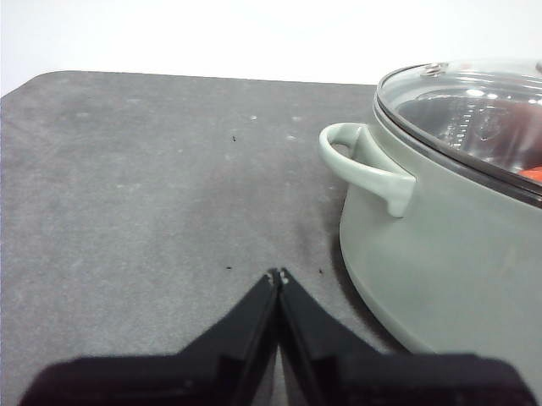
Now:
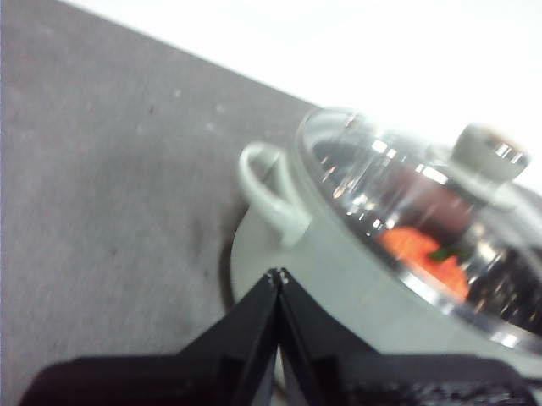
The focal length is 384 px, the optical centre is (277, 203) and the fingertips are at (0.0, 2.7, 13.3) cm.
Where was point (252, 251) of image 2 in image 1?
[361, 234]
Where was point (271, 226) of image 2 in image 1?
[371, 195]
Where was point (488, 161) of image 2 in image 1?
out of view
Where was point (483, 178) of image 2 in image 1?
out of view
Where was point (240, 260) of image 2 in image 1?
[350, 248]
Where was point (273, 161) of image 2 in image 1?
[356, 133]
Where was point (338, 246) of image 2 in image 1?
[460, 195]
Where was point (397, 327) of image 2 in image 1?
out of view
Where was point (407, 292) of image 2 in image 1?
out of view
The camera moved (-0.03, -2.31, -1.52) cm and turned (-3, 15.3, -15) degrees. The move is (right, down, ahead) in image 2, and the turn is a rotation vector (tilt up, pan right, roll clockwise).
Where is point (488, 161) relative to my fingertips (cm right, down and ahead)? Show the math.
Same point in image 1: out of view, so can't triangulate
Depth by eye ≈ 24.7 cm
Right of the camera = (x - centre x) × depth / focal length = (488 - 277) × 24.7 / 384 = 13.6 cm
Down from the camera = (y - centre y) × depth / focal length = (161 - 203) × 24.7 / 384 = -2.7 cm
Offset = (right, down, depth) - fingertips = (13.6, -2.7, 24.7) - (0.0, 2.7, 13.3) = (13.6, -5.4, 11.4) cm
Between the fingers? no
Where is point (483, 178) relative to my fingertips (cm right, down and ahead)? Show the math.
Same point in image 1: out of view, so can't triangulate
Depth by eye ≈ 25.1 cm
Right of the camera = (x - centre x) × depth / focal length = (483 - 277) × 25.1 / 384 = 13.5 cm
Down from the camera = (y - centre y) × depth / focal length = (178 - 203) × 25.1 / 384 = -1.6 cm
Offset = (right, down, depth) - fingertips = (13.5, -1.6, 25.1) - (0.0, 2.7, 13.3) = (13.5, -4.3, 11.8) cm
Between the fingers? no
